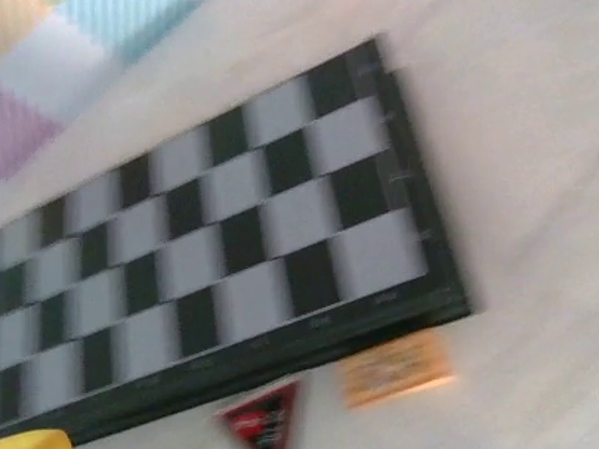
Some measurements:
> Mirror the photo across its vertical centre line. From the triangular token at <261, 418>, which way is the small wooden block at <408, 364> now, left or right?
Left.
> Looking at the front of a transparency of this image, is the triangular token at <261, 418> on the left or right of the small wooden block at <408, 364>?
Left.
